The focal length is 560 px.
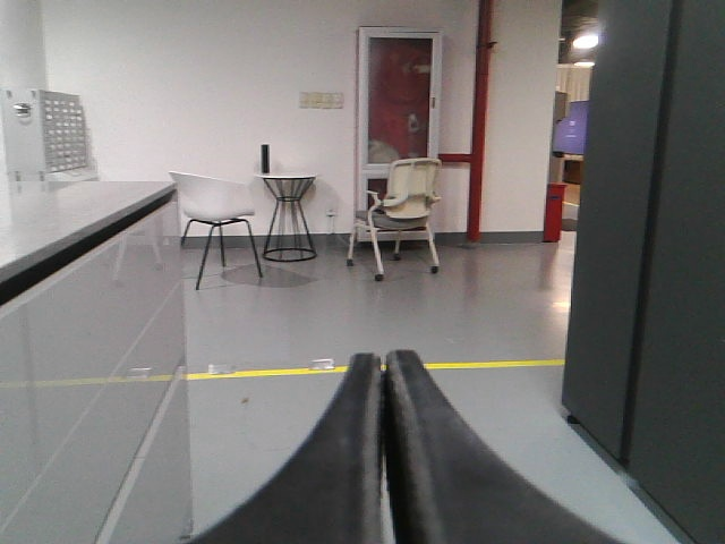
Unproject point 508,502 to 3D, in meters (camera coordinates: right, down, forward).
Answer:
(0.019, 0.030, 0.067)

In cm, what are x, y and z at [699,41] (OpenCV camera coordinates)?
(83.9, -49.9, 135.8)

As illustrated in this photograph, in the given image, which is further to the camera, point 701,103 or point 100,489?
point 701,103

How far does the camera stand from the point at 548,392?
2.324 meters

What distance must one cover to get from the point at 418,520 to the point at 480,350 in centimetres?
279.8

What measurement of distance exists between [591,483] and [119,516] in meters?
1.422

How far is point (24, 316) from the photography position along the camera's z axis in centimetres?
58.0

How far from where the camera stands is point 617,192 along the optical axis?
1.709 metres

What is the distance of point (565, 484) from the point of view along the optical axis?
68.01 inches

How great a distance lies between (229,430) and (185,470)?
0.605m

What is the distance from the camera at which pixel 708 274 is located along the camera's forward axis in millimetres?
1362

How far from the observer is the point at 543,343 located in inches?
111.88

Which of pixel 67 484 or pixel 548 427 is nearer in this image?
pixel 67 484

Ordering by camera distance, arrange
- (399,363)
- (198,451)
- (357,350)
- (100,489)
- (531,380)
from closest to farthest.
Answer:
(399,363), (100,489), (198,451), (531,380), (357,350)

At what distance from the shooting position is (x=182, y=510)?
1.385m

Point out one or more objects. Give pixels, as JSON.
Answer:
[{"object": "chairs", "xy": [401, 210]}]

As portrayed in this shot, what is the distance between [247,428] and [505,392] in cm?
105.6

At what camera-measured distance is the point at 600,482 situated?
1.740 metres
